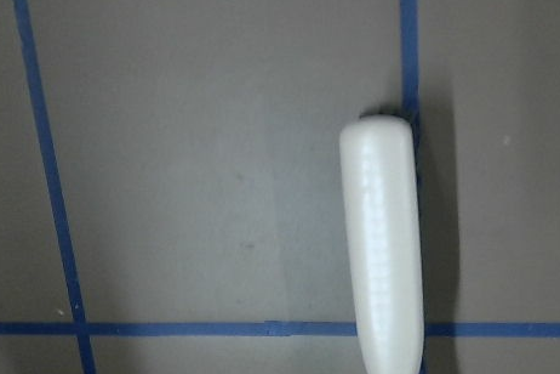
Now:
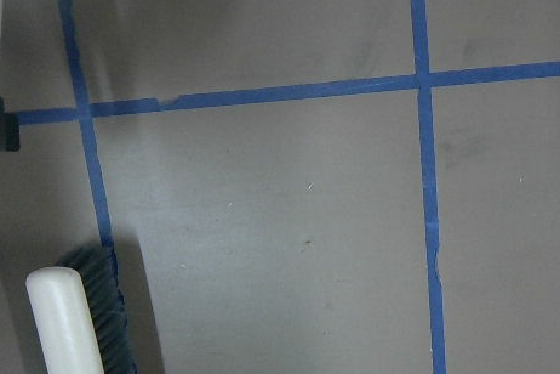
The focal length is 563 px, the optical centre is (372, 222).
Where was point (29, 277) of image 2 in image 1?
[344, 131]
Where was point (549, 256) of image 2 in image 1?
out of view
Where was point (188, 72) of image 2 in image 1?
out of view
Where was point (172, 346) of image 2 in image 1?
[475, 248]
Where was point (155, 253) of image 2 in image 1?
[472, 121]
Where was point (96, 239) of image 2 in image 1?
[393, 103]
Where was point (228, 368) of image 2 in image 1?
[545, 281]
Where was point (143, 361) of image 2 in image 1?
[434, 265]
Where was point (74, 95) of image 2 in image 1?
out of view
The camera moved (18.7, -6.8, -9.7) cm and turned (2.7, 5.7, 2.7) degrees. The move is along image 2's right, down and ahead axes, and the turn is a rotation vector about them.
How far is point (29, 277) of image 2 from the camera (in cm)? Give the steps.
In image 1: (344, 131)
Lens distortion: small
With the camera's turn undone = (344, 131) rotated by (-2.7, -5.7, -2.7) degrees = (284, 160)
Shift in x = 284 − 29 = 255 px
Pixels from centre = 284 − 372 = -88 px
Depth = (focal length × move right − pixels from centre × move ahead) / shift = (563 × 18.7 − (-88) × (-9.7)) / 255 = (10528.1 − 853.6) / 255 = 9674.5 / 255 = 37.9 cm
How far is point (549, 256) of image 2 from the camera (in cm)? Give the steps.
In image 1: out of view, so can't triangulate
Depth by eye ≈ 42.1 cm
